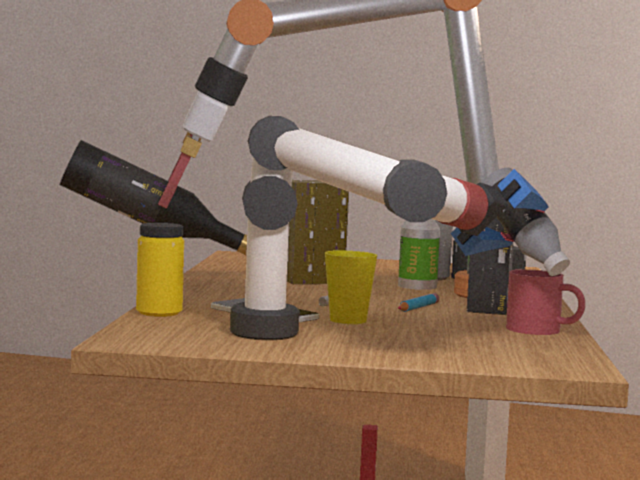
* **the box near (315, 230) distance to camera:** 1.8 m.
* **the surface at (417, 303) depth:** 1.7 m.
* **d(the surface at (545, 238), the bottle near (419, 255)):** 0.5 m.
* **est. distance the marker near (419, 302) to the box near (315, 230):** 0.3 m.
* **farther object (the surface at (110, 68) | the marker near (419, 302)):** The surface at (110, 68).
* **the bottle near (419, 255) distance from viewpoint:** 1.8 m.
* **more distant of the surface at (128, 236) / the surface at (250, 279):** The surface at (128, 236).
